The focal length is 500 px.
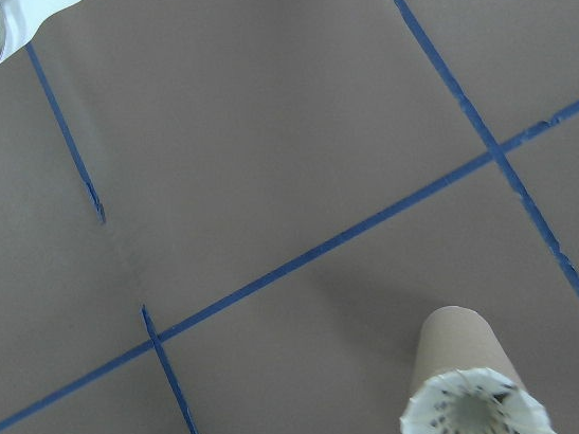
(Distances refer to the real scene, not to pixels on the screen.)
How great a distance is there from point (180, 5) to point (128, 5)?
2.67 inches

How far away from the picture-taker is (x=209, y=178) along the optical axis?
534 millimetres

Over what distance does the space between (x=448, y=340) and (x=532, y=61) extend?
0.278 metres

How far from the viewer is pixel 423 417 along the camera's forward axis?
0.794ft

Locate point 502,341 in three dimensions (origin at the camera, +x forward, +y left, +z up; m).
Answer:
(0.440, -0.189, -0.111)

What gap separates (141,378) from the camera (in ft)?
1.788

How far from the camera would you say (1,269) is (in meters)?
0.608

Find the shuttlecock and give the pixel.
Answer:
(476,422)

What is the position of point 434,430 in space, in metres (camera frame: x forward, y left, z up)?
(0.246, -0.072, -0.106)

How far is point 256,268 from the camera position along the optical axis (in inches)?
20.21

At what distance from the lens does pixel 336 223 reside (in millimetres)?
491

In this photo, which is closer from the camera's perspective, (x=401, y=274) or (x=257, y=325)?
(x=401, y=274)

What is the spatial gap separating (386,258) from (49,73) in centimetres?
45.7

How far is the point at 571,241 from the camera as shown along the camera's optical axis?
0.429 meters

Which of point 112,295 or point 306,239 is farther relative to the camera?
point 112,295

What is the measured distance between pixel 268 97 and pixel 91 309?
309 millimetres

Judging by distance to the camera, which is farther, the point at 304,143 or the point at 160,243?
the point at 160,243

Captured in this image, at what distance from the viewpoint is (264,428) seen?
502 millimetres
